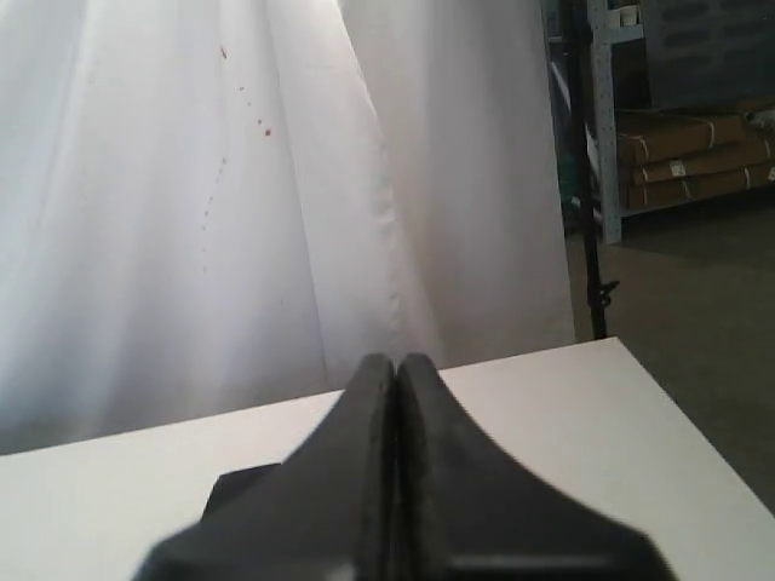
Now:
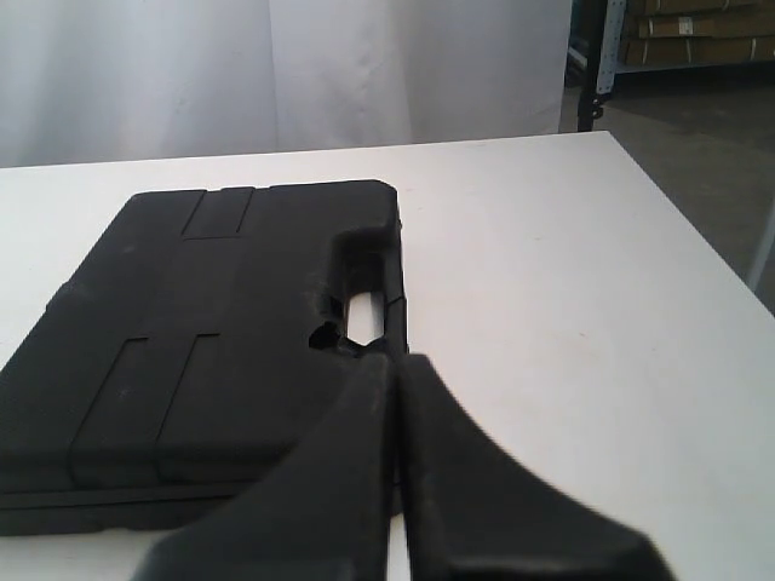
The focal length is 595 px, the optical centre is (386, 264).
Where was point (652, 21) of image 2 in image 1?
[644, 169]
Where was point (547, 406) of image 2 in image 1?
out of view
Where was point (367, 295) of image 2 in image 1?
hidden
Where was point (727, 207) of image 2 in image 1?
[760, 339]
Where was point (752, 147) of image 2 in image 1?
[770, 272]
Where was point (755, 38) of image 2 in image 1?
[746, 168]
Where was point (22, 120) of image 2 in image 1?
[103, 384]
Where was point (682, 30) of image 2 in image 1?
[675, 173]
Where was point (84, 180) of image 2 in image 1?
[165, 449]
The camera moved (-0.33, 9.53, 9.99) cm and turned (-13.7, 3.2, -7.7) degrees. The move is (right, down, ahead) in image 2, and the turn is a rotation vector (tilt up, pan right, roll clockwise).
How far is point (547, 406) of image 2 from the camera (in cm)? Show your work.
Same point in image 1: out of view, so can't triangulate
Estimated depth ≈ 34.8 cm
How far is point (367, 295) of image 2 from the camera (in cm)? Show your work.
Same point in image 1: hidden, so can't triangulate
Estimated depth ≈ 44.3 cm
